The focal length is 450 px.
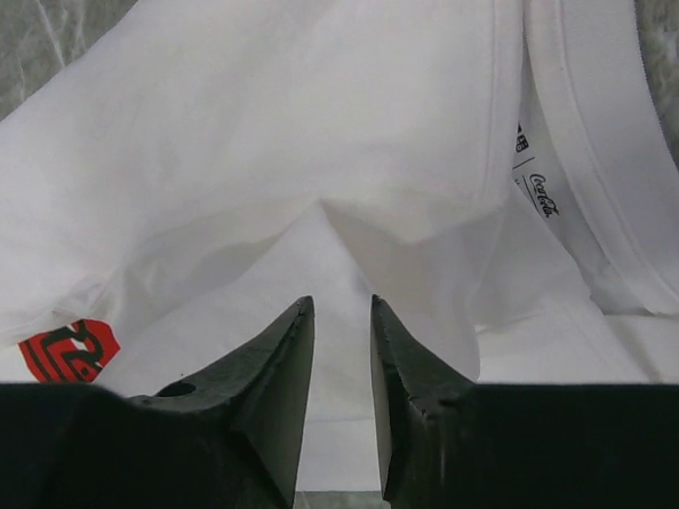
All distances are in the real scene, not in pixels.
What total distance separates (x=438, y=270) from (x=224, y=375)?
0.108 m

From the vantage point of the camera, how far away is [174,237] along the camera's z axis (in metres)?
0.240

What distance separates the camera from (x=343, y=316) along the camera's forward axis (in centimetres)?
19.8

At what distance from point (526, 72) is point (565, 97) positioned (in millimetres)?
15

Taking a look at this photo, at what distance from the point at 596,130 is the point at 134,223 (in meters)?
0.224

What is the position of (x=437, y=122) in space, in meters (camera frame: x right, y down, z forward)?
(0.036, -0.048, 0.163)

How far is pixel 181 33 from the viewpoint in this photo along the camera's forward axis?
0.593ft

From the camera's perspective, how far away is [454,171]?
0.541 feet

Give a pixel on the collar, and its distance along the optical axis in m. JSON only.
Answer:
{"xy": [599, 128], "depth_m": 0.142}

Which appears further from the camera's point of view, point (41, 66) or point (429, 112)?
point (41, 66)

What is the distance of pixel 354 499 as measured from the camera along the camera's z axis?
0.842 ft

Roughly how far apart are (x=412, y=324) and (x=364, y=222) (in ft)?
0.153

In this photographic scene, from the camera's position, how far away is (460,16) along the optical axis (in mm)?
147

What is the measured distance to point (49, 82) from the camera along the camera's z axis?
0.232 metres

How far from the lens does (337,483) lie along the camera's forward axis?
25.7 centimetres

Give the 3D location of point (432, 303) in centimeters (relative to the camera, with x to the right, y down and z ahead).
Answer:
(3.7, 1.9, 17.7)

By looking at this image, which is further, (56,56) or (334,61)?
(56,56)

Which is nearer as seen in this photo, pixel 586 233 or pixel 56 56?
pixel 586 233
